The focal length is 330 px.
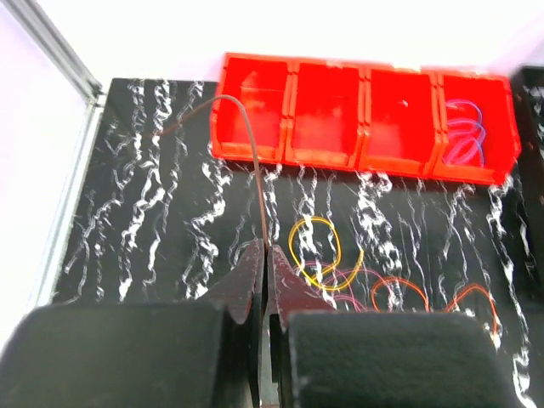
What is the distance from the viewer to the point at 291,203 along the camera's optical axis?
22.11 inches

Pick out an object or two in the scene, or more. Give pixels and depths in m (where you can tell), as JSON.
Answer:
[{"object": "tabletop", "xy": [153, 221], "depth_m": 0.552}, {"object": "cables", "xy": [340, 272]}, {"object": "red bins", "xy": [323, 93], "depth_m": 0.617}]

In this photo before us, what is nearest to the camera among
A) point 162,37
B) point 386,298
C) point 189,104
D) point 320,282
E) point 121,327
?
point 121,327

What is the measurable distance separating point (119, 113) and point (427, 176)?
56.9cm

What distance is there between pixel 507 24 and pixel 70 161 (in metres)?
0.755

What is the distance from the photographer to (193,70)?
624mm

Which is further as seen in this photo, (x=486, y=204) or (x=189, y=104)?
(x=189, y=104)

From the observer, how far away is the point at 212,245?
538 millimetres

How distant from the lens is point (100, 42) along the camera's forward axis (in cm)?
56.8

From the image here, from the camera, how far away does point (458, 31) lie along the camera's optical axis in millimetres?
509

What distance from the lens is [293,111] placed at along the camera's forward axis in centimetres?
52.9

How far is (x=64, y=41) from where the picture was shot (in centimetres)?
56.3

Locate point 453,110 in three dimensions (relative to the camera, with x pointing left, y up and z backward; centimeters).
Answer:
(-33.5, 17.9, -61.1)

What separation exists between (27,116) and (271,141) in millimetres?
397

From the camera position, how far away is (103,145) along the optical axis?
602mm

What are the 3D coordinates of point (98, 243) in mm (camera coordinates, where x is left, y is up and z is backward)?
(287, -60, -540)

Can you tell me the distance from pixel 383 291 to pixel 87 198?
0.516 m

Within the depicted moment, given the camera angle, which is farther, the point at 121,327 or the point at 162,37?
the point at 162,37
